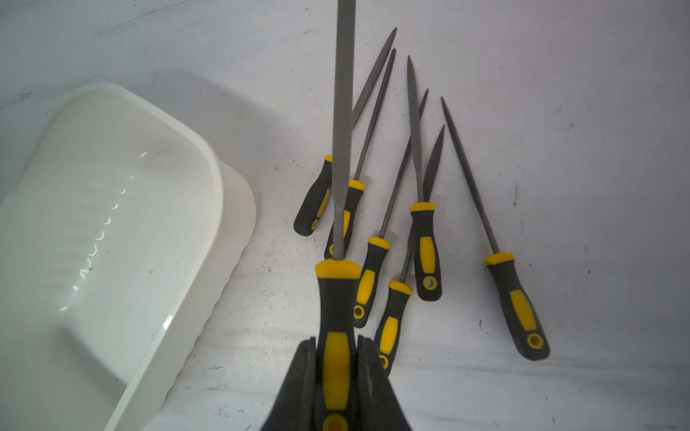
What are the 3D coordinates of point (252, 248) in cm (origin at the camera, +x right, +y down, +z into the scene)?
(-7.3, 2.7, 20.7)

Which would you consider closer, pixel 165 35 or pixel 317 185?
pixel 317 185

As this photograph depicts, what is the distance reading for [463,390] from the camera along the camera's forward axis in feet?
0.547

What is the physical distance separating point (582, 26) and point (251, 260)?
0.311 meters

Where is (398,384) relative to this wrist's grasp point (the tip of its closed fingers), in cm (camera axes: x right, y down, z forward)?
(4.3, 6.4, 7.9)

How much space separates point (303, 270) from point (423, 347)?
0.342ft

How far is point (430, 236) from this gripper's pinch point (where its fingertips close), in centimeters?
10.1

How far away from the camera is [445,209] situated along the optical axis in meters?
0.183

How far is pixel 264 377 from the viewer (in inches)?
7.60

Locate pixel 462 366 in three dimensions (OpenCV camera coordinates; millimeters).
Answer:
(87, 99, 168)

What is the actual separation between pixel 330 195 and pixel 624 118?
8.51 inches

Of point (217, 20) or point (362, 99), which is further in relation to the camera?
point (217, 20)

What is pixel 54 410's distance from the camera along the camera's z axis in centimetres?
19.4

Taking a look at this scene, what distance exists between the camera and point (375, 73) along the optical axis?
205 mm

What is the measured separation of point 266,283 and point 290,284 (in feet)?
0.070

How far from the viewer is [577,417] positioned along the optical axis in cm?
15.3

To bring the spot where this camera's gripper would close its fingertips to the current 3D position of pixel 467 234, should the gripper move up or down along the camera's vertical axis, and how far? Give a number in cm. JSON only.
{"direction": "up", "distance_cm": 3.7}

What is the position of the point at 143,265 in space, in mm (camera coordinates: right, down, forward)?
(-180, 44, 223)

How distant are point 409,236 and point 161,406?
24.8 cm

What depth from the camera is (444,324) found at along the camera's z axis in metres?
0.174

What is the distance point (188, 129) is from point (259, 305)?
133 millimetres

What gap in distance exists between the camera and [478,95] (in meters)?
0.190

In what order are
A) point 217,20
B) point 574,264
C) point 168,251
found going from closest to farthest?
point 574,264
point 168,251
point 217,20

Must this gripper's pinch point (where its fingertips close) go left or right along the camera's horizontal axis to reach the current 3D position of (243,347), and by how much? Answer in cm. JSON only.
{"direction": "left", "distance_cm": 7.9}

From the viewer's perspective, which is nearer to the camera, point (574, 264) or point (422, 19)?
point (574, 264)

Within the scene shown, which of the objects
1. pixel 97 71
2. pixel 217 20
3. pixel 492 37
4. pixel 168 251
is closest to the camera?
pixel 492 37

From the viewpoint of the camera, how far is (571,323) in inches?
6.30
